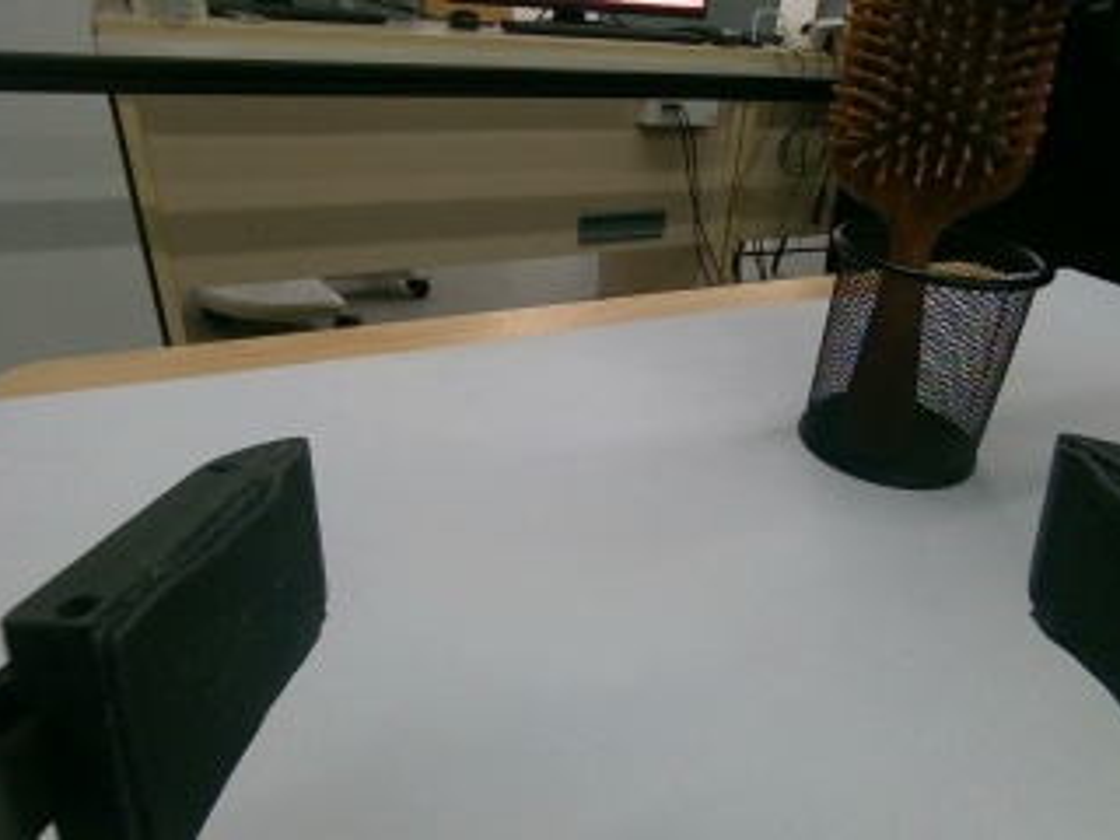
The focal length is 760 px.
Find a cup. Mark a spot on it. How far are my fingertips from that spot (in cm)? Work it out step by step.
Where the fingertips would meet: pixel (657, 470), depth ≈ 11.4 cm
Cup: pixel (922, 327), depth ≈ 30.3 cm
Forward = object depth - fingertip depth = 30.3 - 11.4 = 18.9 cm
Right of the fingertips ≈ 12.2 cm
Down from the fingertips ≈ -4.5 cm
Distance = √(forward² + right² + down²) = √(18.9² + 12.2² + (-4.5)²) = 22.9 cm
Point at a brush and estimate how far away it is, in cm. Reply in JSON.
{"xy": [943, 61], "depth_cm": 30.3}
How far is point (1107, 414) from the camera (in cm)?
41.4
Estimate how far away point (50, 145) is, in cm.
111.4
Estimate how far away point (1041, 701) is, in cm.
23.0
